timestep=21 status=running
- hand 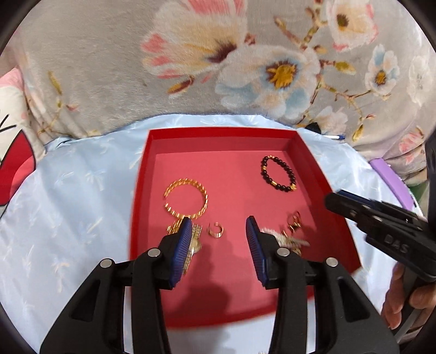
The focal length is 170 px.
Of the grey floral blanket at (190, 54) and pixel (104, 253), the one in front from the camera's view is pixel (104, 253).
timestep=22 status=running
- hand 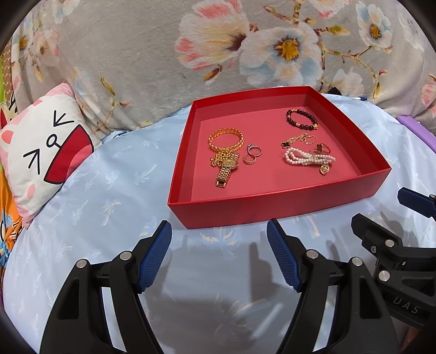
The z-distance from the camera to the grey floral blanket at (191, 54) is 311 mm.
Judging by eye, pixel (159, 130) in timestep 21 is 226 mm from the camera.
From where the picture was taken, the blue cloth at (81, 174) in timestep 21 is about 218 mm away.
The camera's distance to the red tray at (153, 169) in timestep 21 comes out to 232 mm.
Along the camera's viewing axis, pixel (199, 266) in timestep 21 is 162 mm out.
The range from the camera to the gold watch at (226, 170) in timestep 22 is 207 mm.
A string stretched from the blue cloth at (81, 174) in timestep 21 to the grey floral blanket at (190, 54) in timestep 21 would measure 278 mm.
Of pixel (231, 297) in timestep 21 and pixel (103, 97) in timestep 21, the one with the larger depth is pixel (103, 97) in timestep 21.
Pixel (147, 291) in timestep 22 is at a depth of 120 mm.
